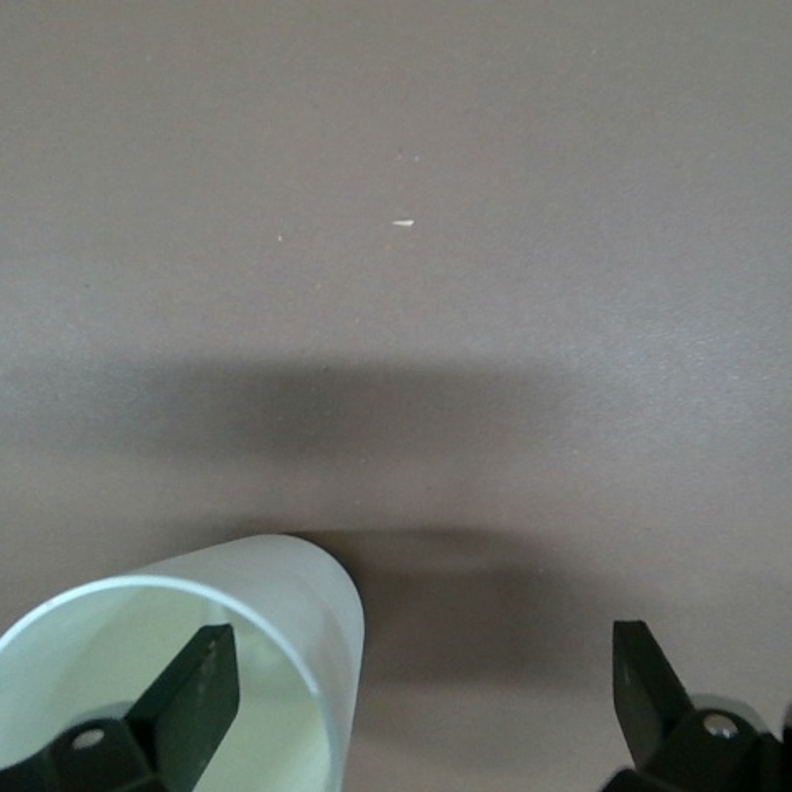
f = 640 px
### How far apart are the jaw tips and the white cup?
8.0 centimetres

